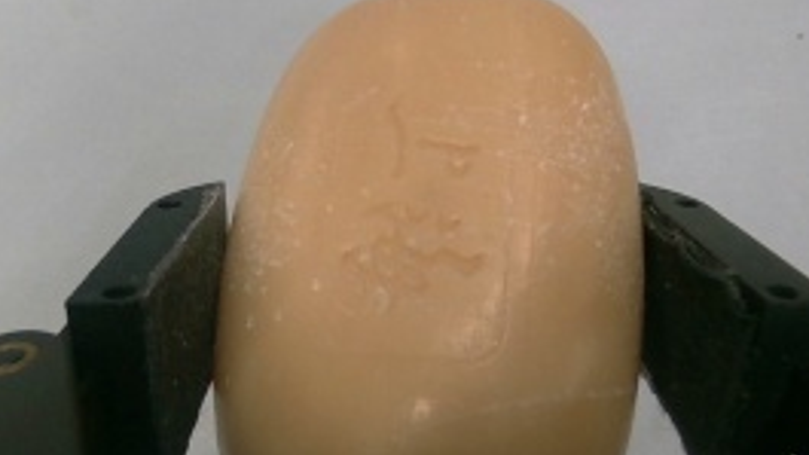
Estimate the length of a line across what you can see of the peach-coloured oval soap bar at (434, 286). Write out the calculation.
True size: about 5.3 cm
Endpoints: (226, 272), (640, 301)
Size in the image = sqrt((640 - 226)^2 + (301 - 272)^2) = 415 px
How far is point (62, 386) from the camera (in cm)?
6.8
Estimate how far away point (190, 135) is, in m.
0.175
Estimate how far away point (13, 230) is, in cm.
17.2
